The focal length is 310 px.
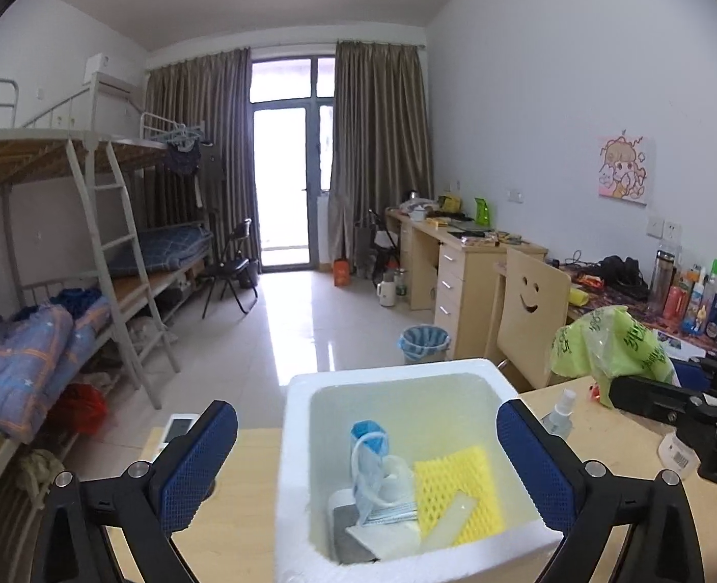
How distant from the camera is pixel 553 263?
3.662 feet

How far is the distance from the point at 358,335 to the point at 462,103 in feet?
7.276

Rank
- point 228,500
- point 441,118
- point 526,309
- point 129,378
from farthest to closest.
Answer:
point 441,118 → point 129,378 → point 526,309 → point 228,500

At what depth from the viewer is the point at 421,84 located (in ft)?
9.740

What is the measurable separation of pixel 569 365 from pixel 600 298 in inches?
39.23

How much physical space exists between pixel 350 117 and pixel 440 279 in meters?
2.229

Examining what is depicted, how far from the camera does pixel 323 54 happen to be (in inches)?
111.24

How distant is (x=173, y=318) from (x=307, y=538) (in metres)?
2.830

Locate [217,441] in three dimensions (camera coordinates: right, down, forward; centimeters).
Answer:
(-4.7, 4.9, 8.8)

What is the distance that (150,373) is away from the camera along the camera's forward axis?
1635mm

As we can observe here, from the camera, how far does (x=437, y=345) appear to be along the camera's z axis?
5.369ft

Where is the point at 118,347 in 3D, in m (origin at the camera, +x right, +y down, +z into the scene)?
(-1.368, 0.293, 1.377)

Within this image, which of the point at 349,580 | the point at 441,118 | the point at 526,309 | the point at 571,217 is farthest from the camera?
the point at 441,118

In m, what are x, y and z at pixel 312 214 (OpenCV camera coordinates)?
(-0.528, -0.886, 3.503)

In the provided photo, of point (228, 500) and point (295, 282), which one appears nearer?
point (228, 500)

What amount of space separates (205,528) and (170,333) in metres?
2.360

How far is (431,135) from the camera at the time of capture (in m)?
3.175

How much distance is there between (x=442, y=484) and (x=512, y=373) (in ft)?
3.642

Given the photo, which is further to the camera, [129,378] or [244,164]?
[244,164]

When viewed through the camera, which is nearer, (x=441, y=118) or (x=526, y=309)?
(x=526, y=309)

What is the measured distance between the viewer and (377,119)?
3046 millimetres

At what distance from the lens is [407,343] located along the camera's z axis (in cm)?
152.2

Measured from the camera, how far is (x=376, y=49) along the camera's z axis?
9.124ft
